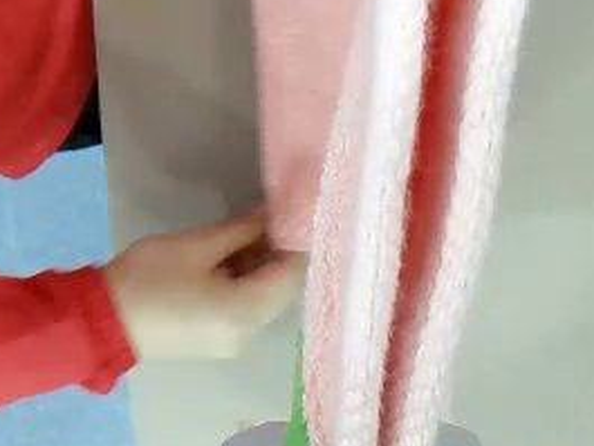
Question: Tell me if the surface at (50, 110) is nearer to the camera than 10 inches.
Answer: no

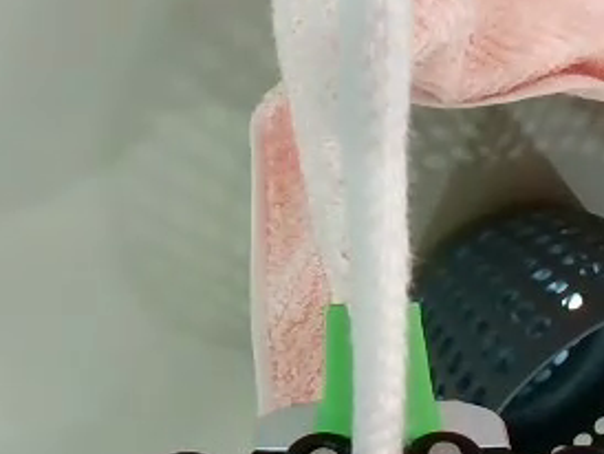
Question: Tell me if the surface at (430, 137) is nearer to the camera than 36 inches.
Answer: yes

